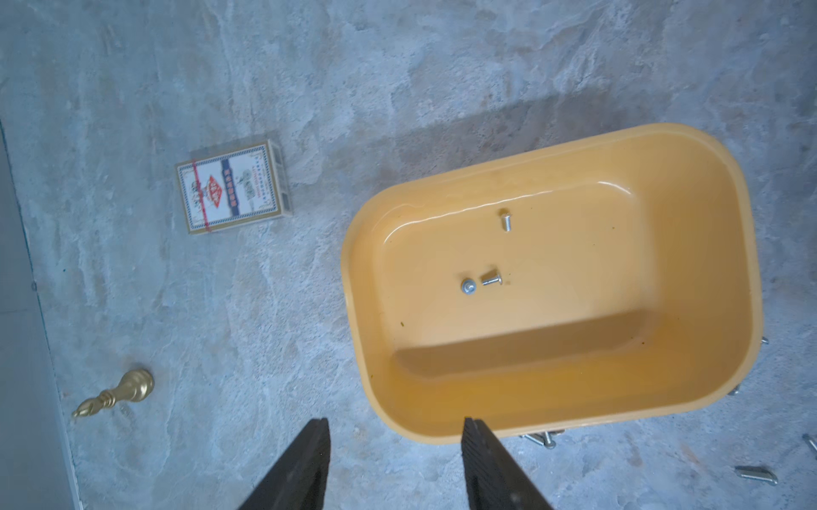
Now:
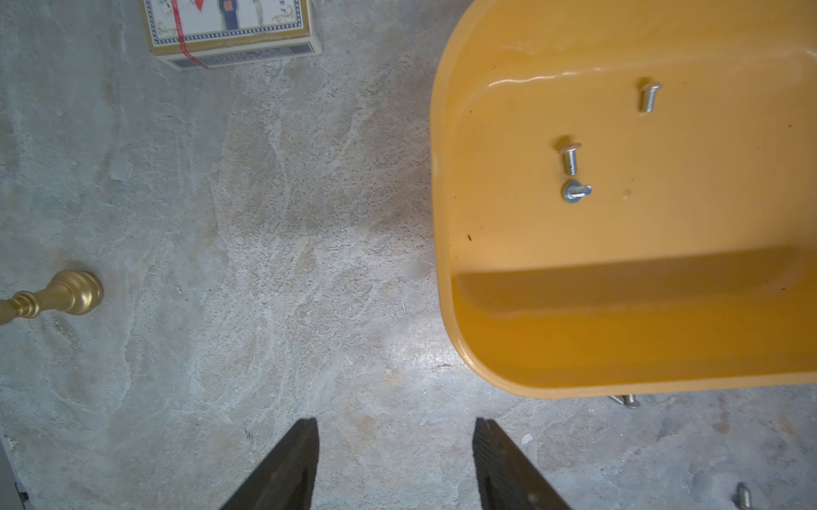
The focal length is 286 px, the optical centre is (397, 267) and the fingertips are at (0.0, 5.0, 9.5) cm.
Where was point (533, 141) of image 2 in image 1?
[435, 256]
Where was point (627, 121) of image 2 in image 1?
[497, 237]
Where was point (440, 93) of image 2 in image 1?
[347, 248]
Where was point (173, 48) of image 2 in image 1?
[202, 230]
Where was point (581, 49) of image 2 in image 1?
[454, 200]
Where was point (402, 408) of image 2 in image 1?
[370, 459]
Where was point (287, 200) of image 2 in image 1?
[276, 309]
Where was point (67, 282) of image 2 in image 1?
[131, 379]
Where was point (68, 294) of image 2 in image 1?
[132, 388]
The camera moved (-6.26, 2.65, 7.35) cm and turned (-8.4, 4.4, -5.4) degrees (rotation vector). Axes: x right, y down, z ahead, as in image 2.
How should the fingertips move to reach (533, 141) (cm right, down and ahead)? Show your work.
Match in image 1: (435, 256)
Lens distortion: small
Without the rotation = (435, 256) rotated by (8.4, -4.4, 5.4) degrees = (416, 216)
Parallax in x = 416 - 533 = -117 px
Pixels from centre = 416 - 397 = 19 px
Depth = (focal length * move right - pixels from centre * move ahead) / parallax = (286 * (-6.26) - 19 * 7.35) / (-117) = (-1790.36 - 139.65) / (-117) = -1930.01 / (-117) = 16.5 cm
Right of the camera ~ 7.8 cm
Down from the camera ~ -6.8 cm
From the fingertips = (right, down, depth) - fingertips = (7.8, -6.8, 16.5) - (0.0, 5.0, 9.5) = (7.8, -11.8, 7.0) cm
If I closed now, would that point be between the fingertips? no
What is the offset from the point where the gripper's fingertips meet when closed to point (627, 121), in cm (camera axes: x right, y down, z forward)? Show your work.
Match in image 1: (497, 237)
Lens distortion: small
Without the rotation = (497, 237) rotated by (8.4, -4.4, 5.4) degrees = (479, 204)
Parallax in x = 479 - 627 = -148 px
Pixels from centre = 479 - 397 = 82 px
Depth = (focal length * move right - pixels from centre * move ahead) / parallax = (286 * (-6.26) - 82 * 7.35) / (-148) = (-1790.36 - 602.7) / (-148) = -2393.06 / (-148) = 16.2 cm
Right of the camera ~ 13.0 cm
Down from the camera ~ -7.7 cm
From the fingertips = (right, down, depth) - fingertips = (13.0, -7.7, 16.2) - (0.0, 5.0, 9.5) = (13.0, -12.7, 6.7) cm
If I closed now, would that point be between the fingertips? no
